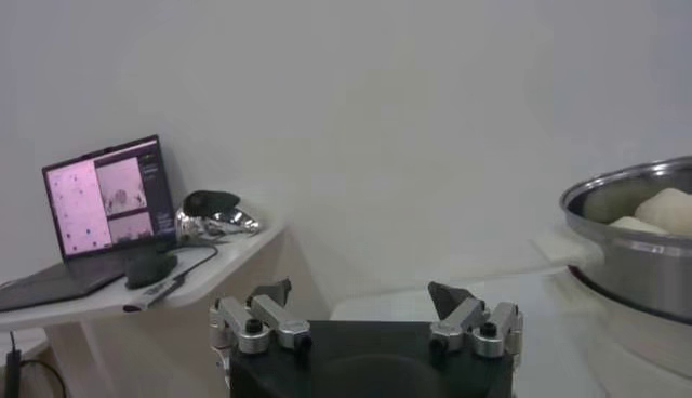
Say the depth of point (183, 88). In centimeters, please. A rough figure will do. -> 79
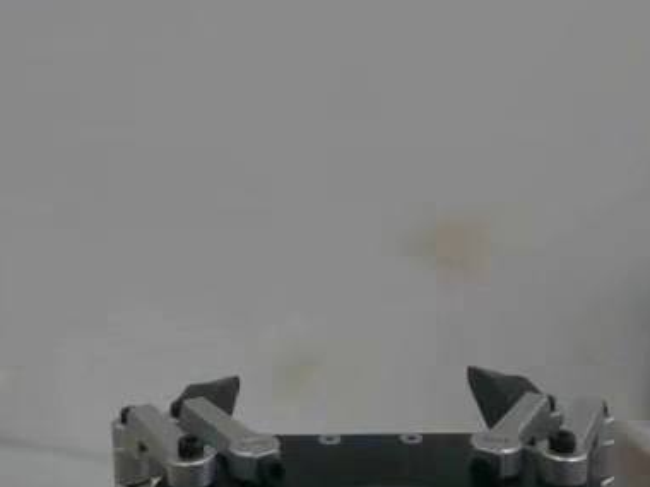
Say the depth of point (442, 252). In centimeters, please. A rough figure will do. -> 67
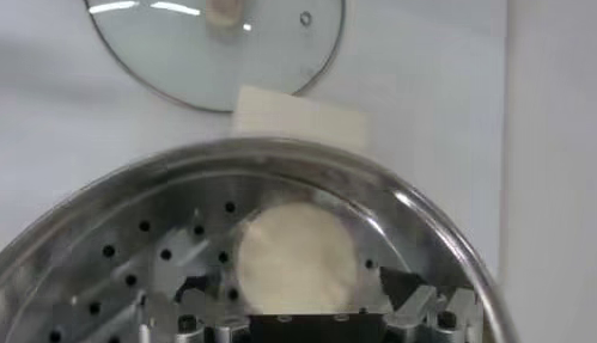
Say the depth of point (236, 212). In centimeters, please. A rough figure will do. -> 26
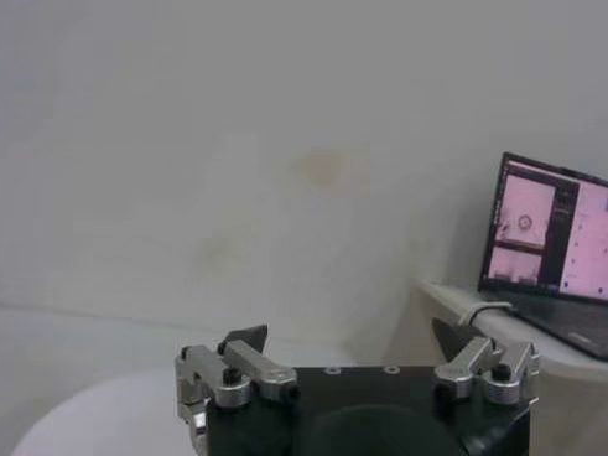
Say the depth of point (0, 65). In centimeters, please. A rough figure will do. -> 64
